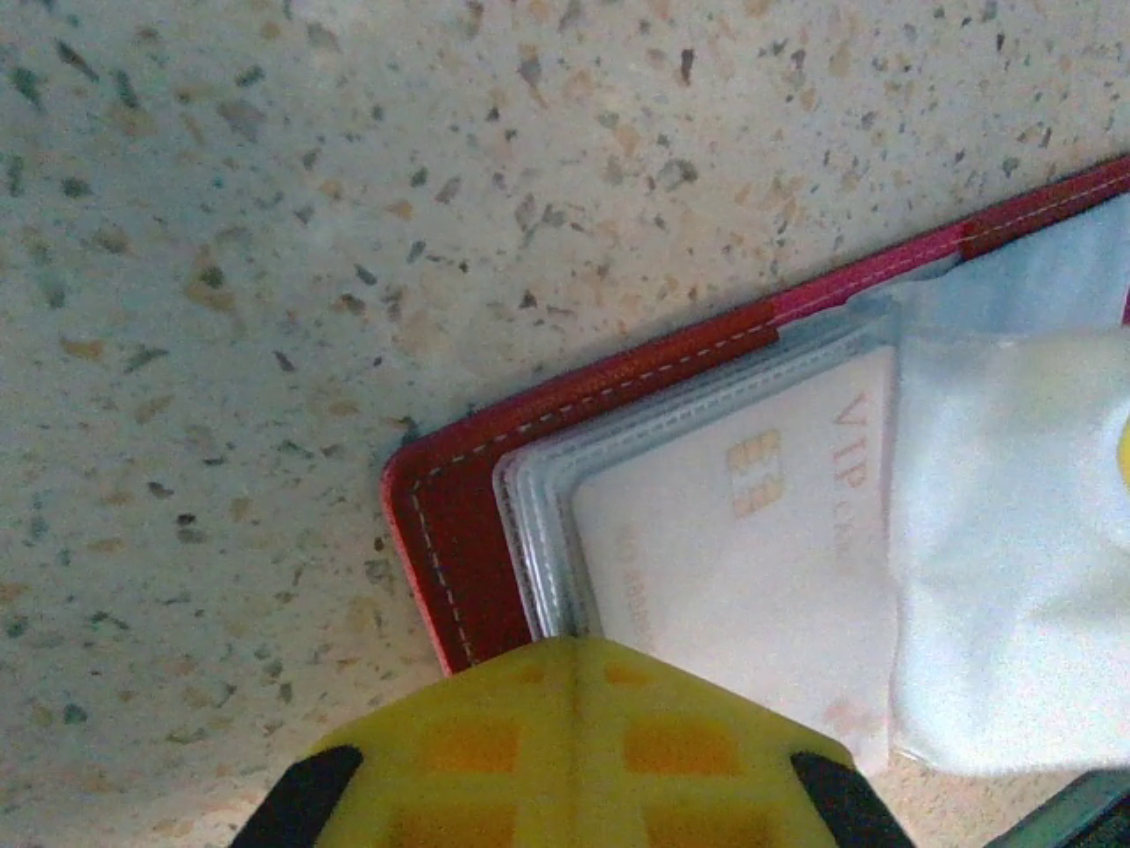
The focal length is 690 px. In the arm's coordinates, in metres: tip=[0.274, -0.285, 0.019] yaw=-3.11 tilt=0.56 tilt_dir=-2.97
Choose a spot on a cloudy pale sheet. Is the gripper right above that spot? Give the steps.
Cloudy pale sheet: pixel (1007, 566)
Going straight down, the gripper lands at: (543, 639)
Offset right in the image: about 0.081 m
Offset up in the image: about -0.003 m
Image right, in the arm's axes = (cos(yaw), sin(yaw)) = (cos(-3.11), sin(-3.11)) = (-1.000, -0.032)
Image up, in the arm's axes = (-sin(yaw), cos(yaw)) = (0.032, -1.000)
Move = offset right * image right + offset up * image up = 0.081 * (-1.000, -0.032) + (-0.003) * (0.032, -1.000) = (-0.081, 0.000) m
Target = tip + move = (0.274, -0.285) + (-0.081, 0.000) = (0.193, -0.285) m
Distance to move = sqrt((-0.081)^2 + 0.000^2) = 0.081 m
Lined up (within 0.02 m)? 0.081 >= 0.02, so no
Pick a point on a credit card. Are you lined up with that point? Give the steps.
Credit card: pixel (707, 548)
Going straight down, the gripper lands at: (543, 639)
Offset right in the image: about 0.019 m
Offset up in the image: about 0.015 m
Image right, in the arm's axes = (cos(yaw), sin(yaw)) = (cos(-3.11), sin(-3.11)) = (-1.000, -0.032)
Image up, in the arm's axes = (-sin(yaw), cos(yaw)) = (0.032, -1.000)
Move = offset right * image right + offset up * image up = 0.019 * (-1.000, -0.032) + 0.015 * (0.032, -1.000) = (-0.019, -0.016) m
Target = tip + move = (0.274, -0.285) + (-0.019, -0.016) = (0.255, -0.301) m
Distance to move = sqrt((-0.019)^2 + (-0.016)^2) = 0.025 m
Lined up (within 0.02 m)? 0.025 >= 0.02, so no
